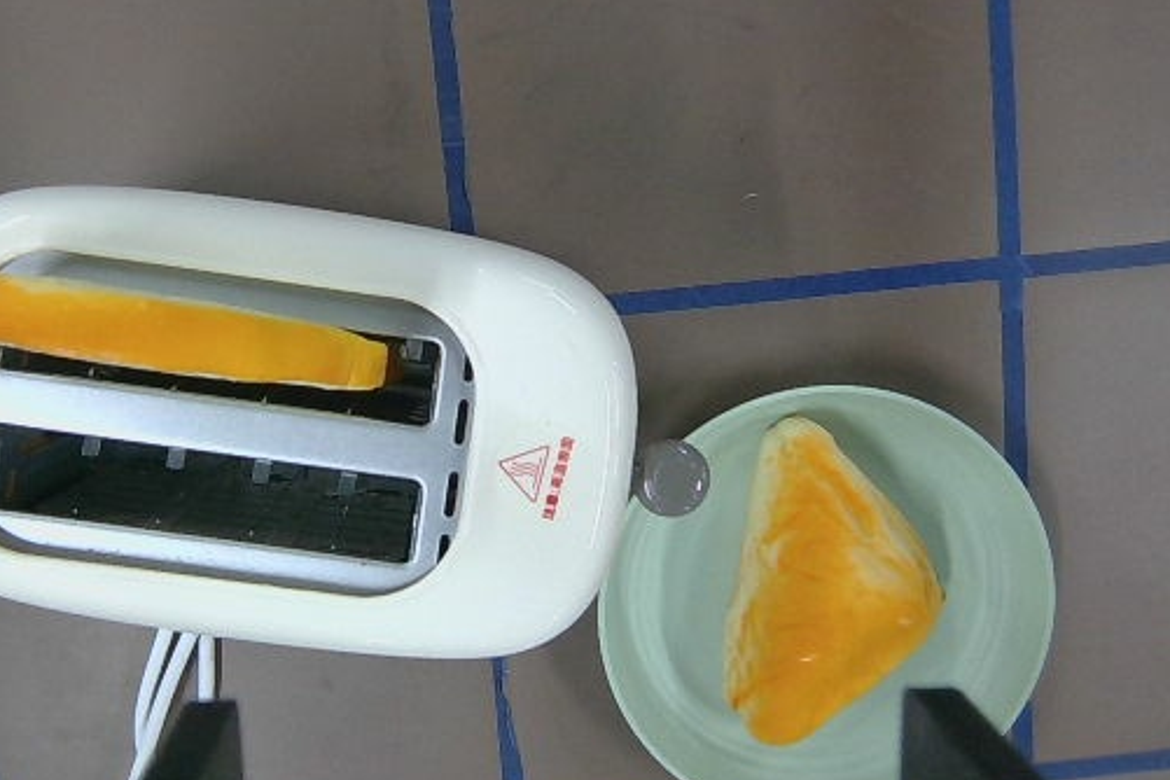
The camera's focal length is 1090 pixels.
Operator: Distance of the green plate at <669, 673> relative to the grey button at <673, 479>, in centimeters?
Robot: Roughly 19 cm.
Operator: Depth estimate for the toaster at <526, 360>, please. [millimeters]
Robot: Roughly 316 mm.
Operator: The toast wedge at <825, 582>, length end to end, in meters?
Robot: Roughly 0.12 m.
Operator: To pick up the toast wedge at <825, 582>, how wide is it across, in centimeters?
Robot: Roughly 8 cm.
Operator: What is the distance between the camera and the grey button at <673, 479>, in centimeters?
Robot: Roughly 34 cm.
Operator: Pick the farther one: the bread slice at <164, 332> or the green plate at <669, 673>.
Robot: The green plate.
